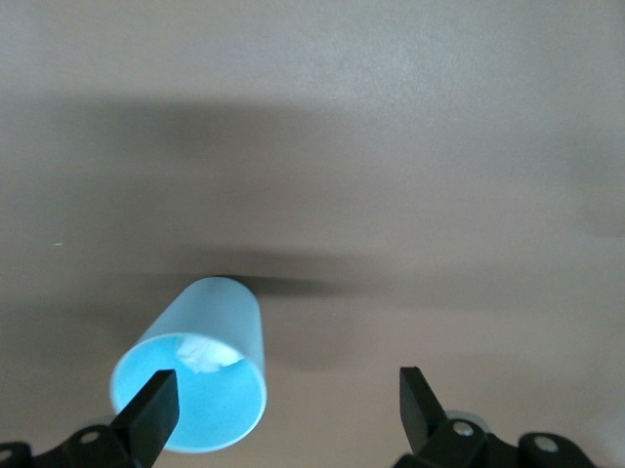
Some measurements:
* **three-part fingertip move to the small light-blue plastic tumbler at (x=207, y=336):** left 41 mm, up 8 mm, forward 21 mm
